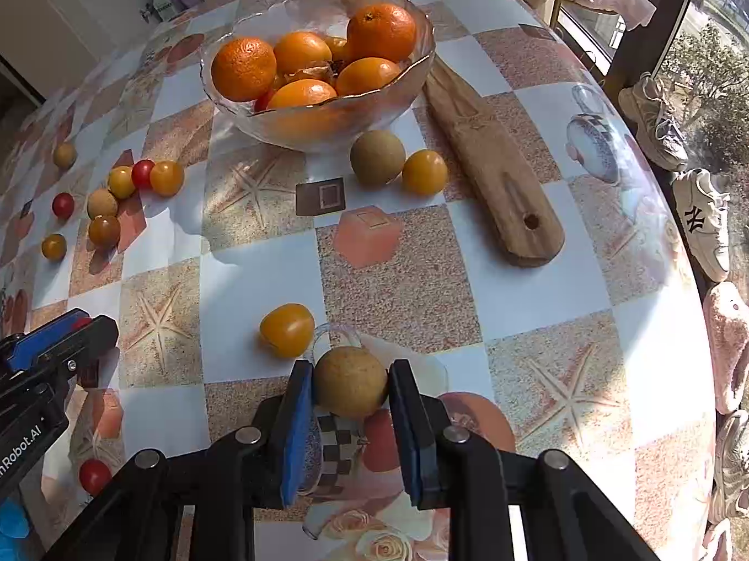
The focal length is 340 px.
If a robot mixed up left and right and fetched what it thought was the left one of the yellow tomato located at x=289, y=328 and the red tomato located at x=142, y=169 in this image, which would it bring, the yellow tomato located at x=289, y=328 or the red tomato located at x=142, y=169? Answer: The yellow tomato.
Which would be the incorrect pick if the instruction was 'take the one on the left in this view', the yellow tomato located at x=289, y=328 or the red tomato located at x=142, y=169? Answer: The yellow tomato.
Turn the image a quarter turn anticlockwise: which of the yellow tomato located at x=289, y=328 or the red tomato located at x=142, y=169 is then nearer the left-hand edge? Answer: The red tomato.
